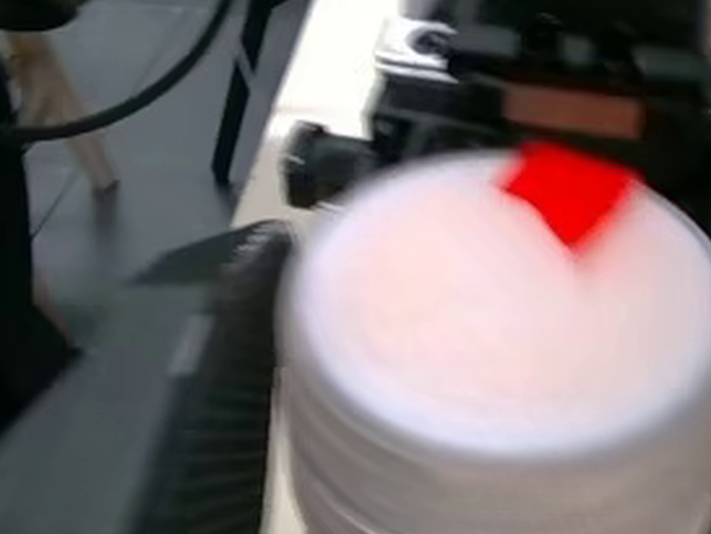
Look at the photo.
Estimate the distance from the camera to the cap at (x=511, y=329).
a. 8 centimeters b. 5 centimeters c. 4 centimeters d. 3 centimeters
a. 8 centimeters
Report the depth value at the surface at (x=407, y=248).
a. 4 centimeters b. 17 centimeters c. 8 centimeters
c. 8 centimeters
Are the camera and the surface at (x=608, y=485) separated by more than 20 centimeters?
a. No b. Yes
a. No
